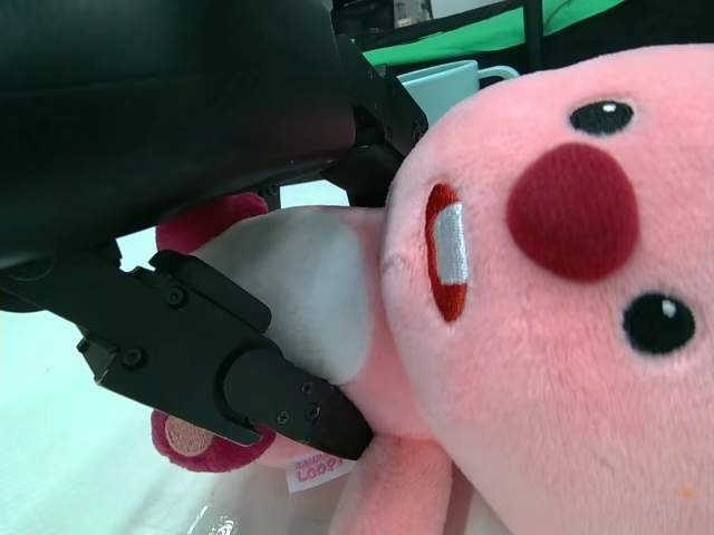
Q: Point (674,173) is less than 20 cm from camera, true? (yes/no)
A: Yes
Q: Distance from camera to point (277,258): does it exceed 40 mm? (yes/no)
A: Yes
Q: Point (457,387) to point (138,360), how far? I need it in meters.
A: About 0.05 m
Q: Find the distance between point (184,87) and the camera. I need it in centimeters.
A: About 6 cm
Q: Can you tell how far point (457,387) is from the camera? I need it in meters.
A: About 0.07 m
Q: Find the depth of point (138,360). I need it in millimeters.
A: About 77 mm
